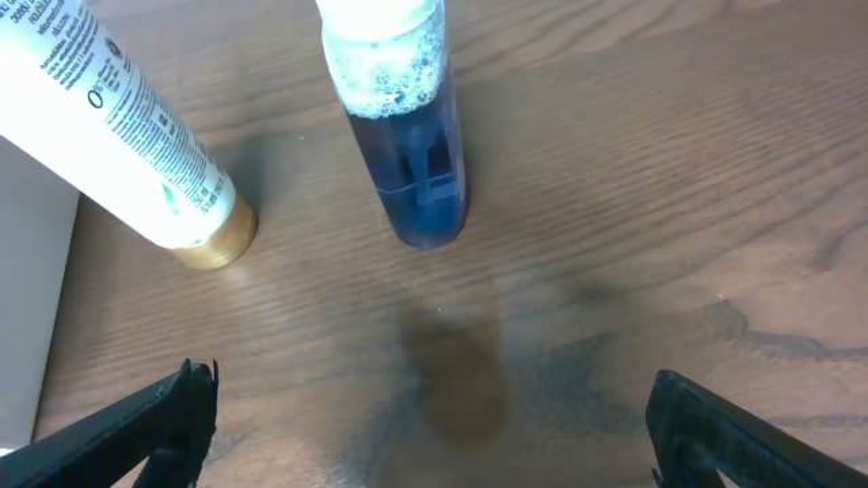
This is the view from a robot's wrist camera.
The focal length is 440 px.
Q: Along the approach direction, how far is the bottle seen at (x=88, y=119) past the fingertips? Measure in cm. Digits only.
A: 8.6
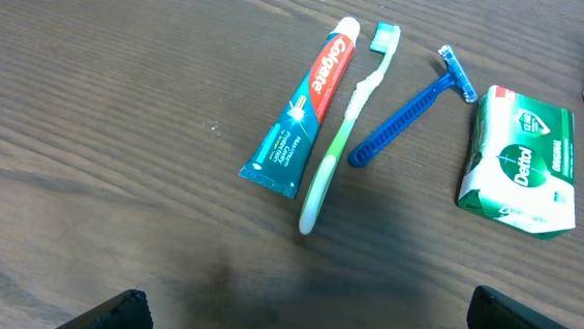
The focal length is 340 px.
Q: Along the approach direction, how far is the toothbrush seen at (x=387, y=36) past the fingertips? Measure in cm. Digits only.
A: 21.1
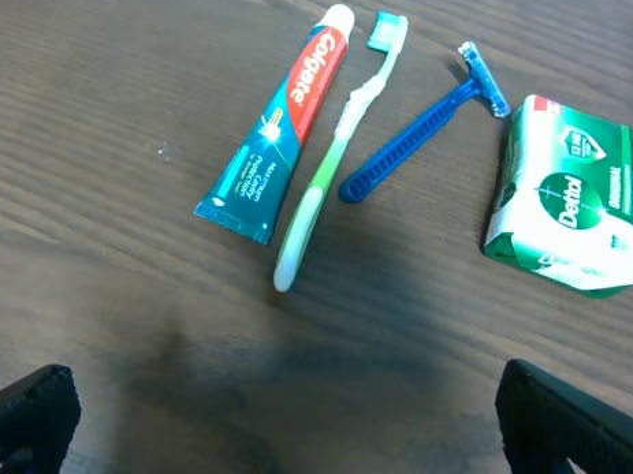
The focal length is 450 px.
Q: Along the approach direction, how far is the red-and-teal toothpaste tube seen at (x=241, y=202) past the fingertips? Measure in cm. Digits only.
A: 10.9
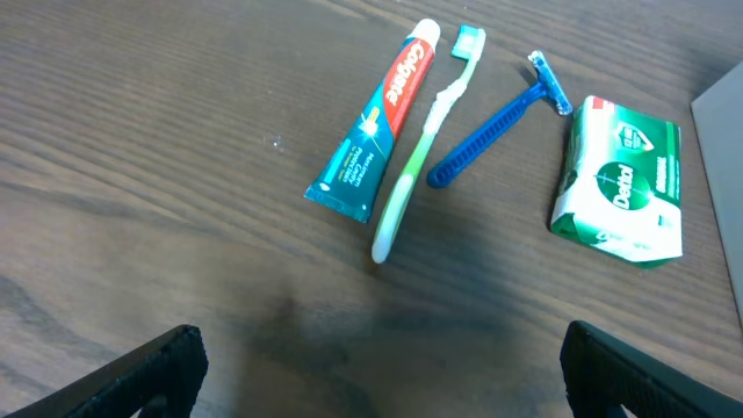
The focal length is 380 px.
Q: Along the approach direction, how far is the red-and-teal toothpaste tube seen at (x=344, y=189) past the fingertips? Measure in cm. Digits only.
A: 10.8
